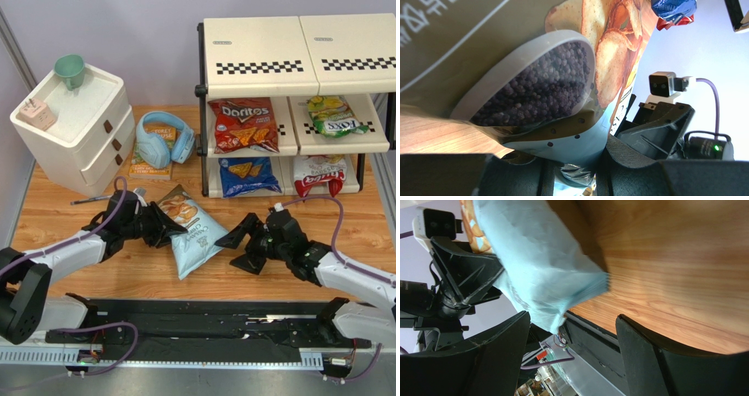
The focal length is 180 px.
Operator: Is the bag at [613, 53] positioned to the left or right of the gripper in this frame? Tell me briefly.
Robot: I'd say right.
